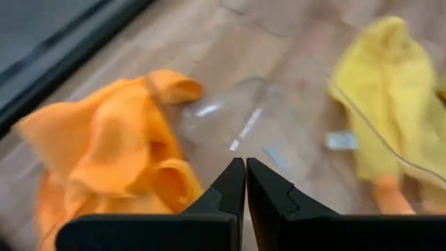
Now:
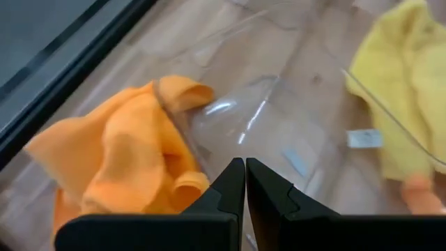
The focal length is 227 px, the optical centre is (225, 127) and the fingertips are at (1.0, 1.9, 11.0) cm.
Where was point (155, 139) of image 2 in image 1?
[143, 127]
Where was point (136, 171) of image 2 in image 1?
[123, 155]
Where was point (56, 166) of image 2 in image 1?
[46, 146]
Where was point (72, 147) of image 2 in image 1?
[63, 129]
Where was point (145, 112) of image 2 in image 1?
[136, 101]
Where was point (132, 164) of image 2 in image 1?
[119, 148]
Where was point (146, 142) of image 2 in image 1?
[135, 129]
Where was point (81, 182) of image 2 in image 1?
[67, 163]
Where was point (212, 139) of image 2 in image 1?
[199, 133]
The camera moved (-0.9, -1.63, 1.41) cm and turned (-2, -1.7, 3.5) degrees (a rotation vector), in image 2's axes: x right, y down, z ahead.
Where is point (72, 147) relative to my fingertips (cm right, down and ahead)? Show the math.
Same point in image 1: (63, 129)
Lens distortion: small
With the camera's turn undone = (63, 129) rotated by (2, 1.7, -3.5) degrees = (73, 131)
Parallax in y = 131 − 147 = -16 px
Pixels from centre = 131 − 127 = 4 px
Depth = (focal length × move down − pixels from centre × move ahead) / parallax = (227 × (-1.63) − 4 × 1.41) / (-16) = (-370.01 − 5.64) / (-16) = -375.65 / (-16) = 23.5 cm
Right of the camera ≈ -16.0 cm
Down from the camera ≈ 2.1 cm
Offset = (right, down, depth) − fingertips = (-16.0, 2.1, 23.5) − (1.0, 1.9, 11.0) = (-17.0, 0.2, 12.5) cm
Between the fingers? no
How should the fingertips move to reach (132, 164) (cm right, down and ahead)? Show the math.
Same point in image 1: (119, 148)
Lens distortion: small
With the camera's turn undone = (119, 148) rotated by (2, 1.7, -3.5) degrees = (129, 146)
Parallax in y = 146 − 164 = -18 px
Pixels from centre = 146 − 127 = 19 px
Depth = (focal length × move down − pixels from centre × move ahead) / parallax = (227 × (-1.63) − 19 × 1.41) / (-18) = (-370.01 − 26.79) / (-18) = -396.8 / (-18) = 22.0 cm
Right of the camera = (x − centre x) × depth / focal length = (132 − 225) × 22.0 / 227 = -9.0 cm
Down from the camera = (y − centre y) × depth / focal length = (164 − 127) × 22.0 / 227 = 3.6 cm
Offset = (right, down, depth) − fingertips = (-9.0, 3.6, 22.0) − (1.0, 1.9, 11.0) = (-10.0, 1.7, 11.0) cm
Between the fingers? no
